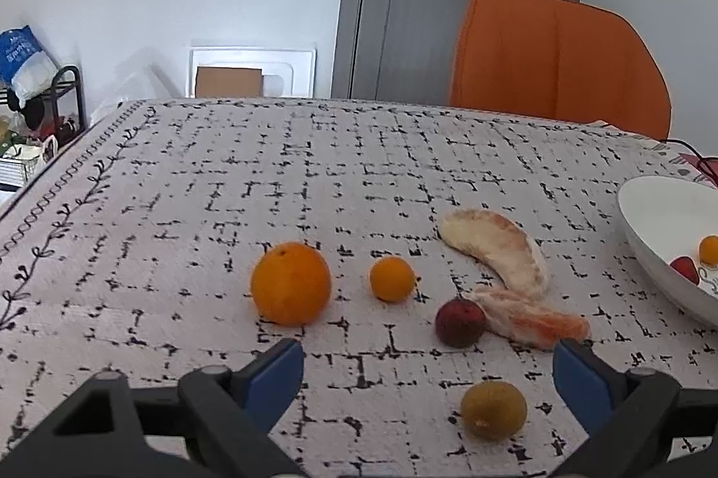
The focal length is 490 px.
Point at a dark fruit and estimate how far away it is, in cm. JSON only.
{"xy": [459, 320], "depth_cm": 24.0}
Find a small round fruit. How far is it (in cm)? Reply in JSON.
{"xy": [492, 406], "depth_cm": 19.0}
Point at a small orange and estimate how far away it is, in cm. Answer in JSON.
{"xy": [292, 277], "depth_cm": 22.6}
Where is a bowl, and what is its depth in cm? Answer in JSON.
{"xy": [669, 215], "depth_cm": 37.8}
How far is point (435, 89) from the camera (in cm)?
178.5
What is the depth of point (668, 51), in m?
1.224
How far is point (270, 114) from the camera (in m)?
0.477
